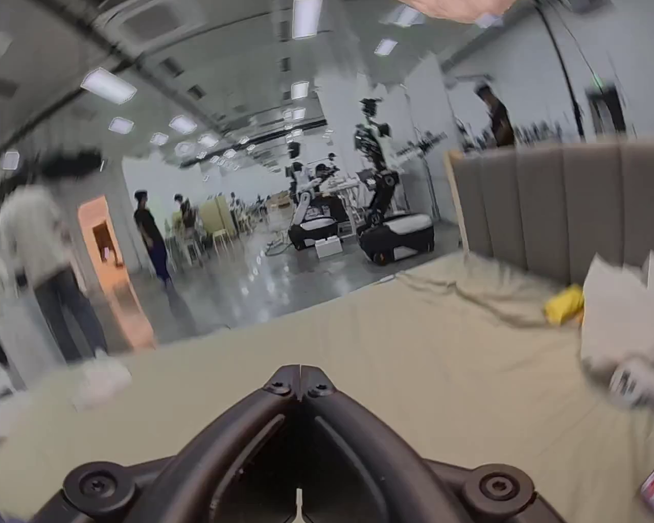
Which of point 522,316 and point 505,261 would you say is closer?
point 522,316

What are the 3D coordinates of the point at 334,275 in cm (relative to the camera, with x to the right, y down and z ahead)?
(7.1, 13.4, 275.3)

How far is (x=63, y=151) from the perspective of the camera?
422.2 cm

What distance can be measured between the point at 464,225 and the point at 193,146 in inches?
259.55

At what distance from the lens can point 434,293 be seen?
0.805 m

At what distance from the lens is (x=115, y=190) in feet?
17.973

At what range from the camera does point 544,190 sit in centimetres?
55.5

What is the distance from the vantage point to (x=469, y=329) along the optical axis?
1.937ft

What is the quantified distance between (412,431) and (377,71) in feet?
21.609

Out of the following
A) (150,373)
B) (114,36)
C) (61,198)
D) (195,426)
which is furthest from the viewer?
(61,198)

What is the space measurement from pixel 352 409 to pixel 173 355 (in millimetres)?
990

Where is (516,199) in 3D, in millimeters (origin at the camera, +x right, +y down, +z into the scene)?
(512, -156, 664)

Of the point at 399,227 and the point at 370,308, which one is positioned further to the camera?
the point at 399,227

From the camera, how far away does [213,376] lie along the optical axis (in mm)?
703

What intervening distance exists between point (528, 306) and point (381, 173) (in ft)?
7.217

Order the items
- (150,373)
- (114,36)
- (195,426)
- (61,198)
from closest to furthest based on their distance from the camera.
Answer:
(195,426), (150,373), (114,36), (61,198)

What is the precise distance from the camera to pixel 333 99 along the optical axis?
523.9 cm

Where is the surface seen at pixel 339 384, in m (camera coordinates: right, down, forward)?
(0.028, 0.252, 0.561)

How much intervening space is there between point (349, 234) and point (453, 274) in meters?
3.079

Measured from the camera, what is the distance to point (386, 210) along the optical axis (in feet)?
8.766

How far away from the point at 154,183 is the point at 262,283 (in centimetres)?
456.4

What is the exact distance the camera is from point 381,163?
98.37 inches

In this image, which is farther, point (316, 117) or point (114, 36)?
point (316, 117)
